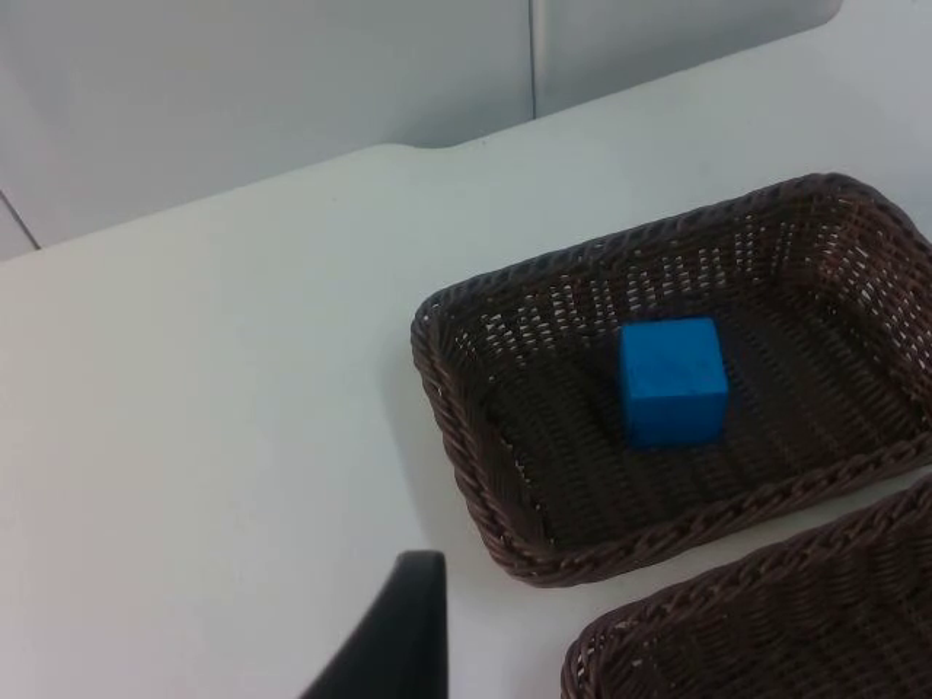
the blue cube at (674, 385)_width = 5.3 cm.
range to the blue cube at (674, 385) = 46.1 cm.
